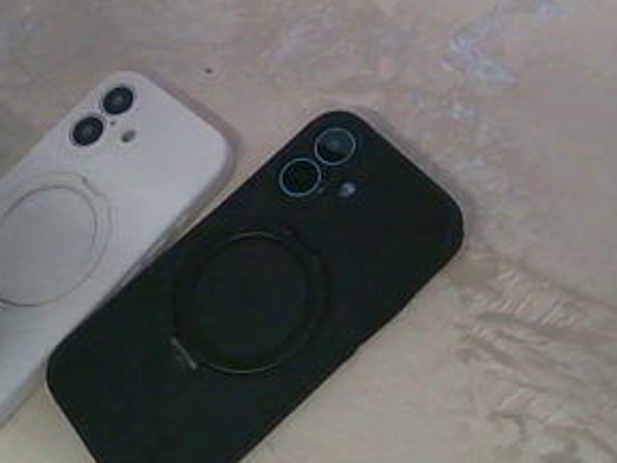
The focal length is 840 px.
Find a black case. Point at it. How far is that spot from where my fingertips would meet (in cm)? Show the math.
Where the fingertips would meet: pixel (318, 426), depth: about 9.6 cm
Black case: pixel (172, 380), depth: about 28.8 cm
Ahead = object depth - fingertip depth = 28.8 - 9.6 = 19.2 cm
Right of the fingertips: about -4.9 cm
Down from the fingertips: about 5.1 cm
Total distance = sqrt(ahead^2 + right^2 + down^2) = sqrt(19.2^2 + (-4.9)^2 + 5.1^2) = 20.5 cm
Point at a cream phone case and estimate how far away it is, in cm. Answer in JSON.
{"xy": [121, 176], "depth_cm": 33.3}
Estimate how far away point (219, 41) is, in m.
0.37
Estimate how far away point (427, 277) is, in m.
0.29
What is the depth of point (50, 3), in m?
0.41
